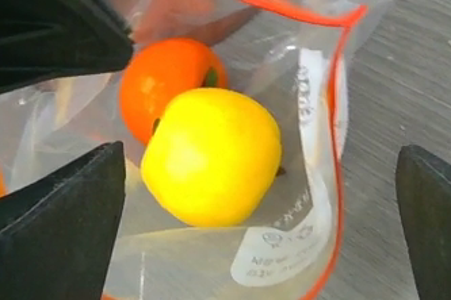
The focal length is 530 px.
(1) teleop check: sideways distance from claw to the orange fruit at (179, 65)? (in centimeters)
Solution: 5.4 left
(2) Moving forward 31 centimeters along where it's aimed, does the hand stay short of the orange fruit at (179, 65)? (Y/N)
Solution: N
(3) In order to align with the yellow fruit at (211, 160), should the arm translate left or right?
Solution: left
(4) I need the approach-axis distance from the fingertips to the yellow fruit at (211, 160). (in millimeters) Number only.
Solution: 69
